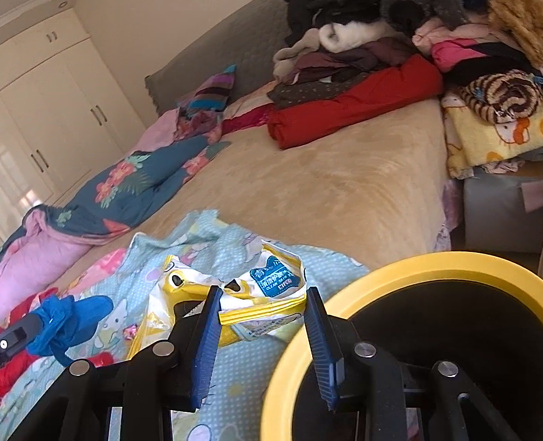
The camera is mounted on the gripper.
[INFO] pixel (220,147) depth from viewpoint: 117.1 cm
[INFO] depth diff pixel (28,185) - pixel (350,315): 170.1 cm
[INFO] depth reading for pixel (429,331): 25.3 cm
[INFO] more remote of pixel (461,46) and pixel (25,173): pixel (25,173)
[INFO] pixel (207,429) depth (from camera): 22.8 cm
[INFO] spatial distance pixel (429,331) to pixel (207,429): 25.4 cm
